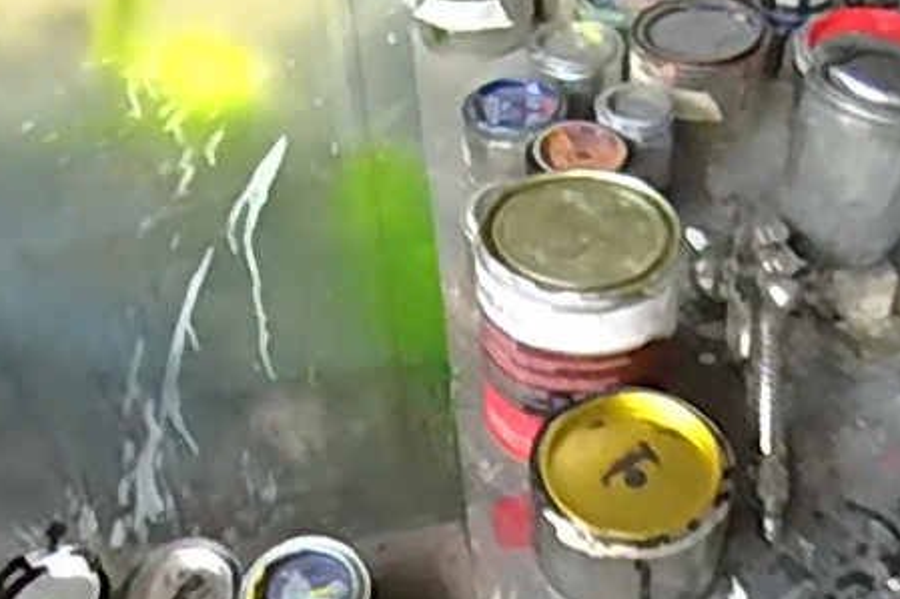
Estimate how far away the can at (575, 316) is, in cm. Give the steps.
Opposite edges: (525, 176), (525, 461)
Real span ≈ 15.7 cm
Span in pixels = 461 - 176 = 285 px
Focal length ≈ 1270 px
Distance = focal length × real span / span in pixels = 1270 × 15.7 / 285 = 70.0 cm
